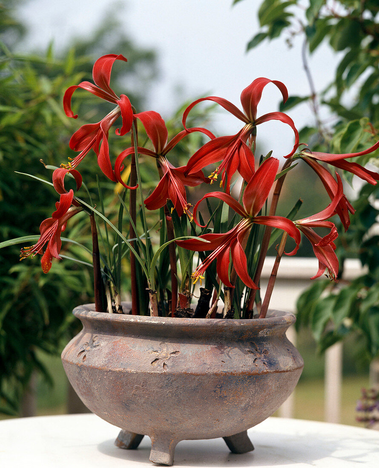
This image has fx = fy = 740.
Q1. whats closer to the camera the terracotta planter @ (182, 375) or the pot foot @ (239, 443)
1) the terracotta planter
2) the pot foot
A1. 1

Q2. What depth does the camera see the pot rim @ (187, 321) at?
1) 42.7 cm
2) 126.5 cm
3) 73.5 cm
4) 217.7 cm
A2. 3

Q3. If I'm looking through this camera, how far away is the green flower stem @ (266, 240)?
1) 40.6 cm
2) 79.9 cm
A3. 2

Q4. How far off is the green flower stem @ (266, 240) from point (88, 143)?
1) 22.0 cm
2) 13.8 cm
A4. 1

Q5. Tell me the distance between the pot rim @ (187, 321) and point (256, 339).
1) 14.1 cm
2) 4.6 cm
3) 8.1 cm
A5. 3

